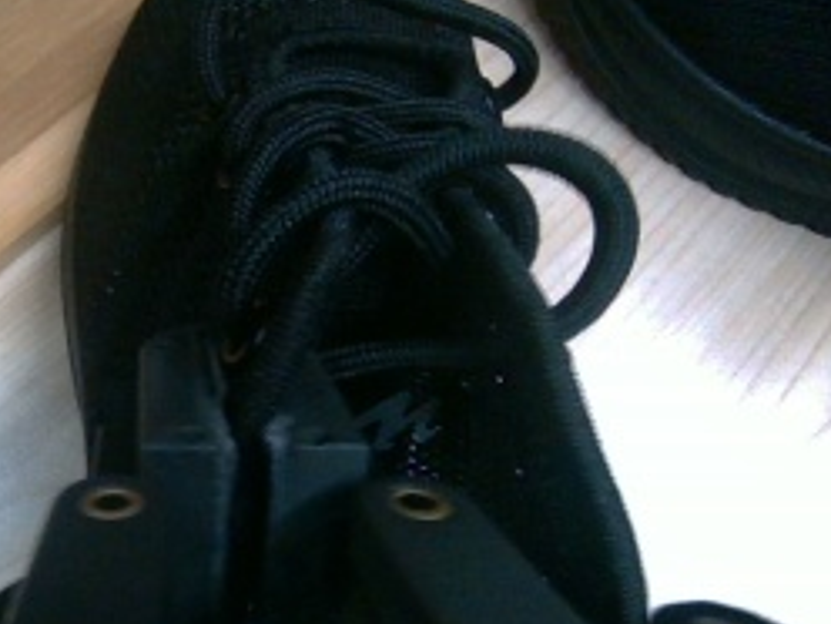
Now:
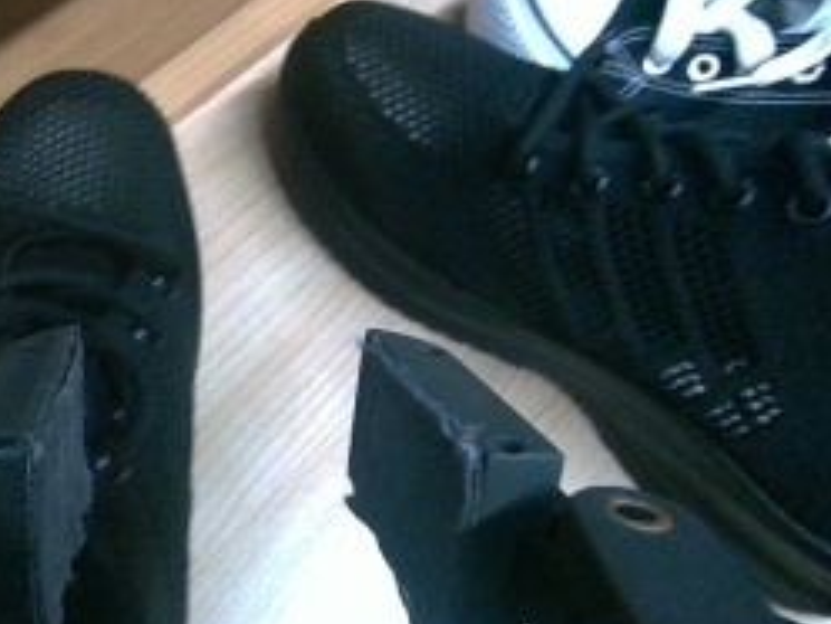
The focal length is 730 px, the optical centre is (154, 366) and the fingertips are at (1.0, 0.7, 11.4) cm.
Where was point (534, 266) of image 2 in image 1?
out of view
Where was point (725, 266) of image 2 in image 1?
out of view
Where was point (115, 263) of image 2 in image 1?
[427, 75]
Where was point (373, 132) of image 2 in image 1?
out of view
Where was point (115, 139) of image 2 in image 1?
out of view
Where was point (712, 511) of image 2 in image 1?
out of view
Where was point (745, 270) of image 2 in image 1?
out of view
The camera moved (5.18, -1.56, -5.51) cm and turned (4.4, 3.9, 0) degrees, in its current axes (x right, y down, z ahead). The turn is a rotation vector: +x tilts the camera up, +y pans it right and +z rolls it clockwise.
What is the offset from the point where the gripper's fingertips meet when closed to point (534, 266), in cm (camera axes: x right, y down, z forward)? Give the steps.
In image 1: out of view, so can't triangulate
Estimated depth ≈ 22.4 cm
Right of the camera = (x - centre x) × depth / focal length = (534 - 154) × 22.4 / 730 = 11.7 cm
Down from the camera = (y - centre y) × depth / focal length = (266 - 366) × 22.4 / 730 = -3.1 cm
From the fingertips = (right, down, depth) - fingertips = (11.7, -3.1, 22.4) - (1.0, 0.7, 11.4) = (10.7, -3.8, 11.0) cm
Between the fingers? no
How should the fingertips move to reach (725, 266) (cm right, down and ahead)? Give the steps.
In image 1: out of view, so can't triangulate
Estimated depth ≈ 19.1 cm
Right of the camera ≈ 15.1 cm
Down from the camera ≈ -2.6 cm
From the fingertips = (right, down, depth) - fingertips = (15.1, -2.6, 19.1) - (1.0, 0.7, 11.4) = (14.1, -3.3, 7.7) cm
Between the fingers? no
